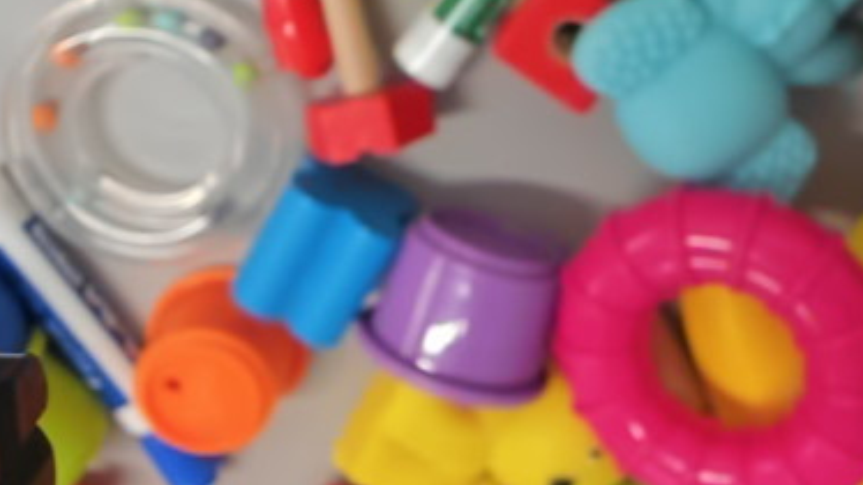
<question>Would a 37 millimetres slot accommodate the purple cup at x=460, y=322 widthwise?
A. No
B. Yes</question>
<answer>A. No</answer>
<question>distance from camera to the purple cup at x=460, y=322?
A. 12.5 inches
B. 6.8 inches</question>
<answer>A. 12.5 inches</answer>
